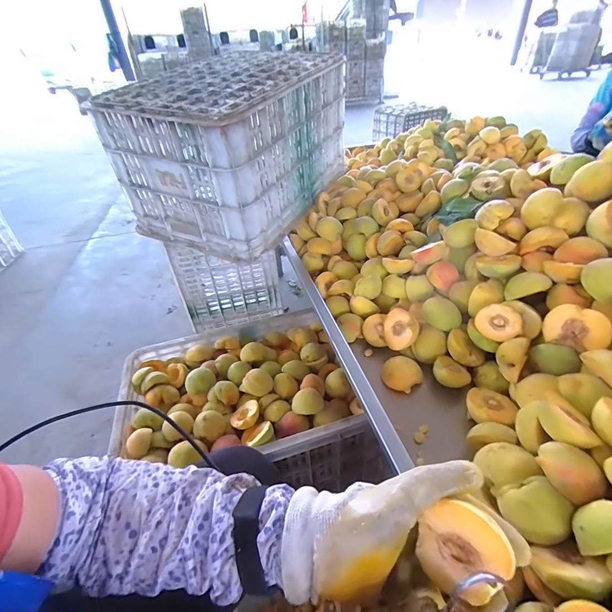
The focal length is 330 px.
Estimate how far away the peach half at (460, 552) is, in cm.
22.7
